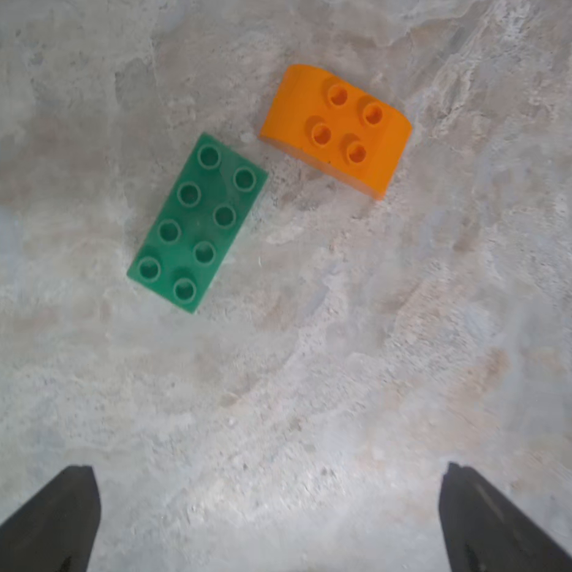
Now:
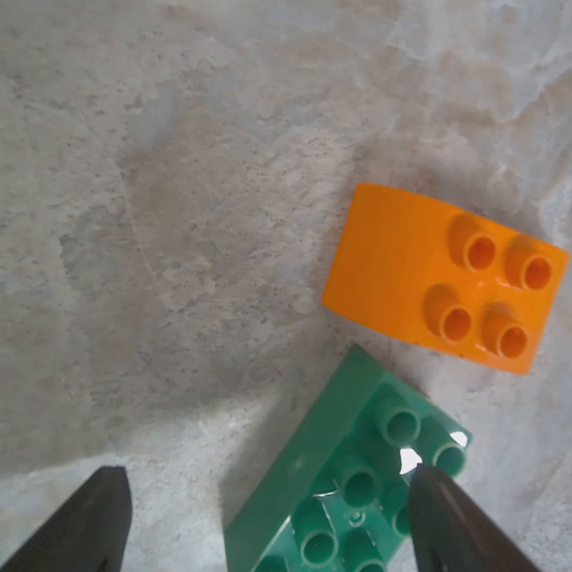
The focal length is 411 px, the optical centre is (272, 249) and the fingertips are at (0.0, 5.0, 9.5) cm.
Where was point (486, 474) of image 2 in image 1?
[362, 280]
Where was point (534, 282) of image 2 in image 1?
[372, 119]
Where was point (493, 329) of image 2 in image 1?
[345, 143]
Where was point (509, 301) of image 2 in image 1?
[355, 128]
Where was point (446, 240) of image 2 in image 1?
[321, 88]
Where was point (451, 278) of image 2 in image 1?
[321, 110]
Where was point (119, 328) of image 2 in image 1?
[139, 130]
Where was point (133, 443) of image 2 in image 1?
[138, 201]
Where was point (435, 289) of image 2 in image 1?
[313, 117]
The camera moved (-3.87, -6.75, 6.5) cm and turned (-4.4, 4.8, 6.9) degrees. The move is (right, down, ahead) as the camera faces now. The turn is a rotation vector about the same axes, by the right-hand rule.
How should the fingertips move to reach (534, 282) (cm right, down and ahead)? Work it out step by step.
In image 1: (372, 119)
Lens distortion: small
Corrected for the turn = (372, 119) rotated by (4.4, -4.8, -6.9) degrees = (320, 76)
Parallax in x = 320 - 534 = -214 px
Pixels from centre = 320 - 272 = 48 px
Depth = (focal length × move right - pixels from centre × move ahead) / parallax = (411 × (-3.87) - 48 × 6.5) / (-214) = (-1590.57 - 312) / (-214) = -1902.57 / (-214) = 8.9 cm
Right of the camera = (x - centre x) × depth / focal length = (534 - 272) × 8.9 / 411 = 5.7 cm
Down from the camera = (y - centre y) × depth / focal length = (282 - 249) × 8.9 / 411 = 0.7 cm
From the fingertips = (right, down, depth) - fingertips = (5.7, 0.7, 8.9) - (0.0, 5.0, 9.5) = (5.7, -4.3, -0.6) cm
Would closing now pinch that exact spot? no
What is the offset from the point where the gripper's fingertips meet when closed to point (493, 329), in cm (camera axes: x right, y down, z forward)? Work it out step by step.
In image 1: (345, 143)
Lens distortion: small, but non-square pixels can throw off triangulation
Estimated depth ≈ 9.5 cm
Right of the camera = (x - centre x) × depth / focal length = (493 - 272) × 9.5 / 411 = 5.1 cm
Down from the camera = (y - centre y) × depth / focal length = (329 - 249) × 9.5 / 411 = 1.8 cm
From the fingertips = (right, down, depth) - fingertips = (5.1, 1.8, 9.5) - (0.0, 5.0, 9.5) = (5.1, -3.2, 0.0) cm
Would closing now pinch that exact spot? no
